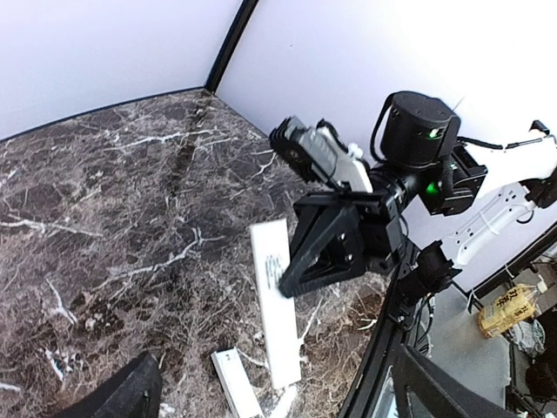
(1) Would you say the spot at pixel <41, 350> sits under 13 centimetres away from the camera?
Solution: Nope
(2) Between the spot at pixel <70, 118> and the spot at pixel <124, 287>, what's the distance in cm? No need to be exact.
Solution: 38 centimetres
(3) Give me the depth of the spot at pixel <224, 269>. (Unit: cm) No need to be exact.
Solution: 45 centimetres
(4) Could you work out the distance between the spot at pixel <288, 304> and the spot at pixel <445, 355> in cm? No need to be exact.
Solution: 53 centimetres
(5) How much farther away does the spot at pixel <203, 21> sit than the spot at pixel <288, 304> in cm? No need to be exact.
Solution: 42 centimetres
